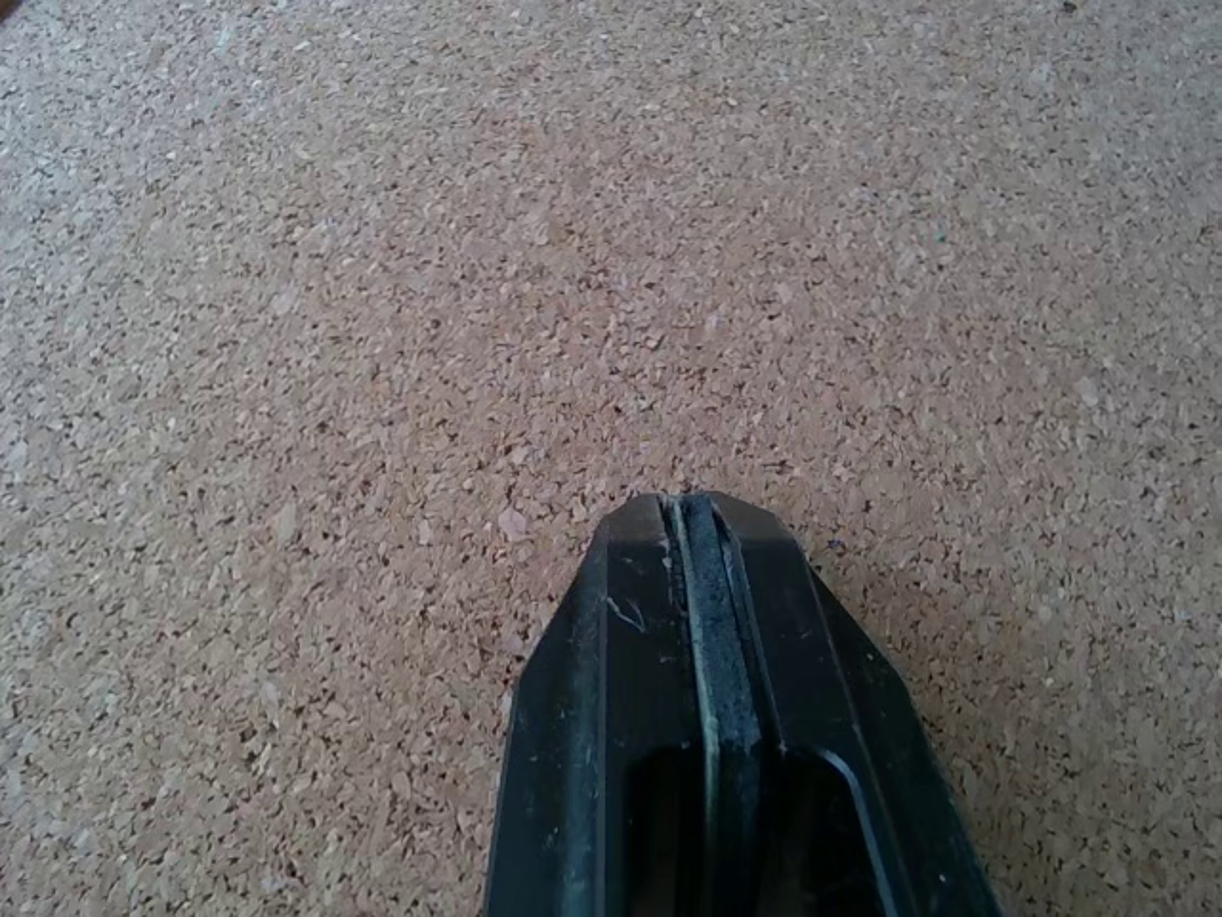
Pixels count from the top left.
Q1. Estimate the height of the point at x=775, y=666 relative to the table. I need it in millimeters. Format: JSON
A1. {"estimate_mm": 36}

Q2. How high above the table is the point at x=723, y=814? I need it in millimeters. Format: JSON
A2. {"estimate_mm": 35}

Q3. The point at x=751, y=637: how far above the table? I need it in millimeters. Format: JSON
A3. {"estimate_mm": 33}

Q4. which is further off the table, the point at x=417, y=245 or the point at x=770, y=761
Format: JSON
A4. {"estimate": "point at x=770, y=761"}

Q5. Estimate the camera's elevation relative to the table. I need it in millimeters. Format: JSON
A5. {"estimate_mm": 102}

